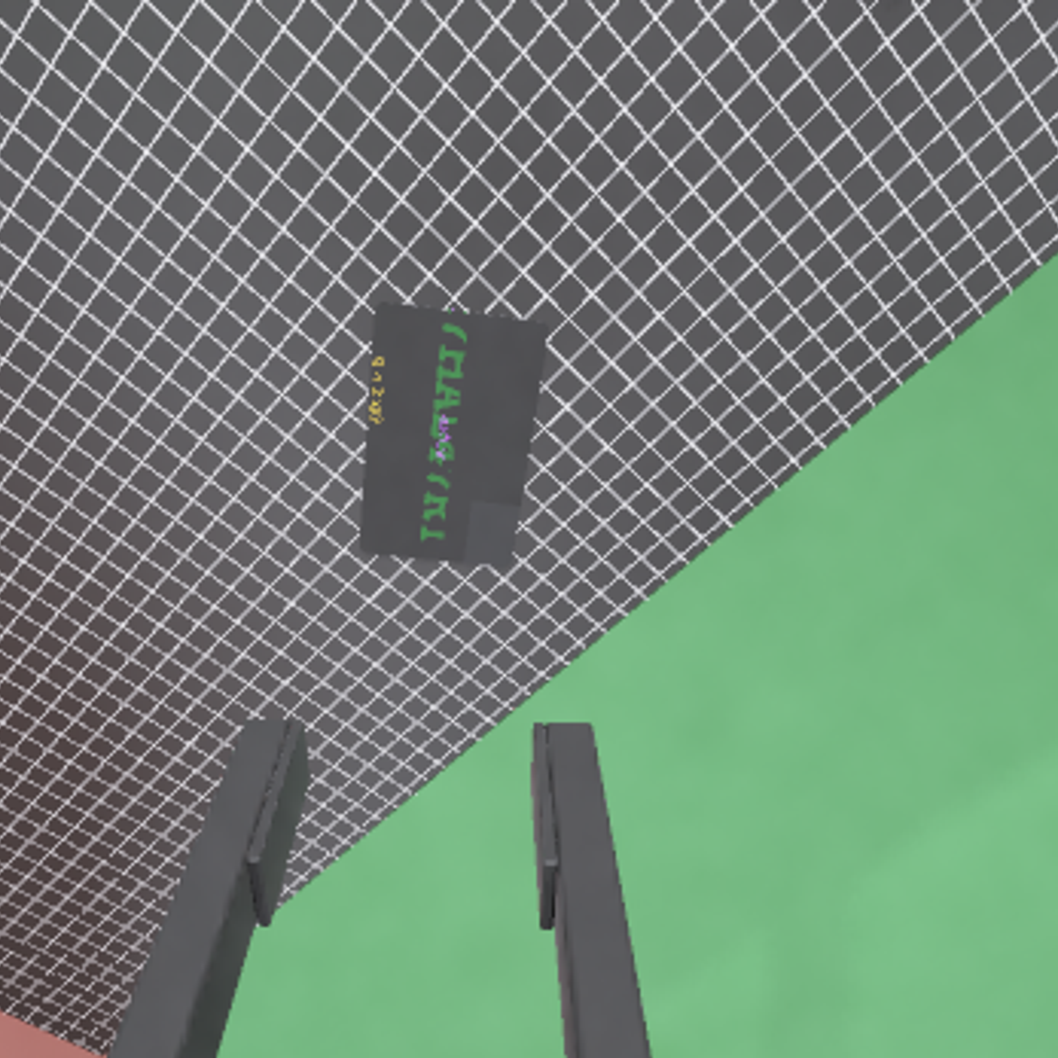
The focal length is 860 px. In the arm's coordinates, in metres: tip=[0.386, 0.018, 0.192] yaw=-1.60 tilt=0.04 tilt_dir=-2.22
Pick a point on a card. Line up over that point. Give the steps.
Card: pixel (449, 431)
Where the gripper would land: (436, 426)
Error right in the picture: about 0.004 m
Error up in the picture: about -0.002 m
Picture right, in the arm's axes = (cos(yaw), sin(yaw)) = (cos(-1.60), sin(-1.60)) = (-0.029, -1.000)
Picture up, in the arm's axes = (-sin(yaw), cos(yaw)) = (1.000, -0.029)
Move = error right * picture right + error up * picture up = 0.004 * (-0.029, -1.000) + (-0.002) * (1.000, -0.029) = (-0.002, -0.004) m
New position = tip + move = (0.386, 0.018) + (-0.002, -0.004) = (0.384, 0.014) m
Distance to move = sqrt((-0.002)^2 + (-0.004)^2) = 0.004 m
Lined up to begin with (within 0.02 m)? 0.004 < 0.02, so yes
